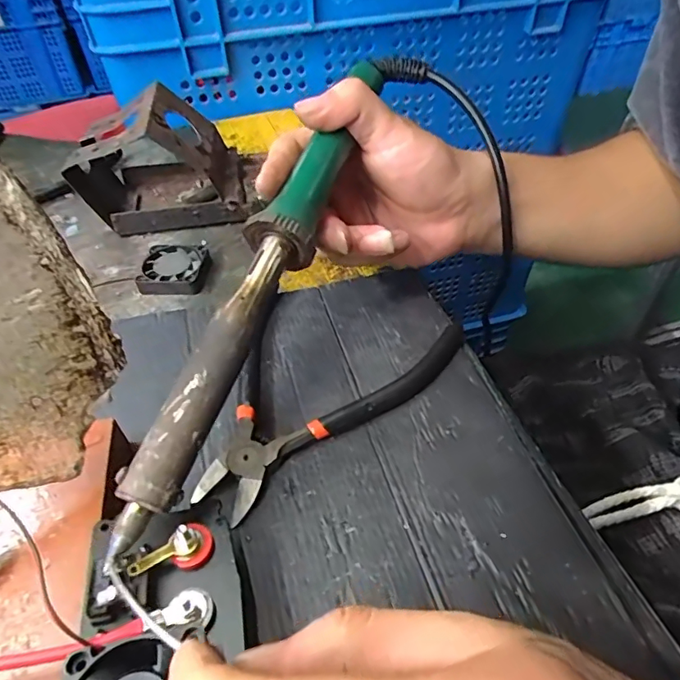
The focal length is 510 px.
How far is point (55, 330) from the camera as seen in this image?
0.20m

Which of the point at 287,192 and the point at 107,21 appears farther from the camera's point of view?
the point at 107,21

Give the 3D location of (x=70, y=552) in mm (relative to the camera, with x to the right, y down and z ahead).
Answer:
(-102, 81, 196)

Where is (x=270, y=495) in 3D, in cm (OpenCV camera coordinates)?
(-3.2, 7.1, 23.4)

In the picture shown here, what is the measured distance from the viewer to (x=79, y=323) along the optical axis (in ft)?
0.66

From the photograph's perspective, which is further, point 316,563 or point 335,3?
point 335,3

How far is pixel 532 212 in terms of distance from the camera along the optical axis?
30.6cm

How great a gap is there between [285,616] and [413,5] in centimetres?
55.4

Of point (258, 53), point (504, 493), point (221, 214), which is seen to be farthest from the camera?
point (258, 53)

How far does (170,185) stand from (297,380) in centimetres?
23.6

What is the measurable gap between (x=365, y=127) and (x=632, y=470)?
0.903ft

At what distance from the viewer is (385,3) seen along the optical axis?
507mm

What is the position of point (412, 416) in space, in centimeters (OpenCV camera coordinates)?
(3.7, 3.9, 26.0)

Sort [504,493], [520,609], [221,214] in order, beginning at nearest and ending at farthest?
[520,609]
[504,493]
[221,214]

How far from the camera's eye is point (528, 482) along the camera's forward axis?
23.1 centimetres

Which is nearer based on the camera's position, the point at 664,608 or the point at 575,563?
the point at 575,563

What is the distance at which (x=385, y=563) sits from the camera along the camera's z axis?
0.21 metres

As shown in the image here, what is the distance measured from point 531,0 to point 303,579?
602 mm

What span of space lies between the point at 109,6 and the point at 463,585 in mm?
519

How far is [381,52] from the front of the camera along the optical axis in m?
0.54

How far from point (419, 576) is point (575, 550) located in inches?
2.58

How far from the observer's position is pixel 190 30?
47.9cm

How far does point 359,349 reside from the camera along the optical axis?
0.29m
